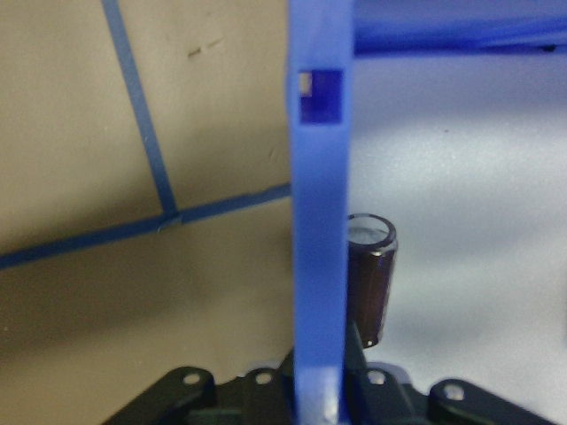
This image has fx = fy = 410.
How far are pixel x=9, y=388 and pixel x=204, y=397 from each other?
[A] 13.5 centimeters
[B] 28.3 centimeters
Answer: B
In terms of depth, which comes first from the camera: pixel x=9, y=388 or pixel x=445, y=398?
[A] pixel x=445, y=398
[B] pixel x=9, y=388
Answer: A
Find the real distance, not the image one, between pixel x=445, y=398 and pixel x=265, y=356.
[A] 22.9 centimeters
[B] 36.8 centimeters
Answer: A
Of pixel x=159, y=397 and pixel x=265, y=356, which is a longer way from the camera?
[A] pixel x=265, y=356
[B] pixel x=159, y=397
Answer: A
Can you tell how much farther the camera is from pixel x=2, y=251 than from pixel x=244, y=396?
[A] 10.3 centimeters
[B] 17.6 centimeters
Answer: B
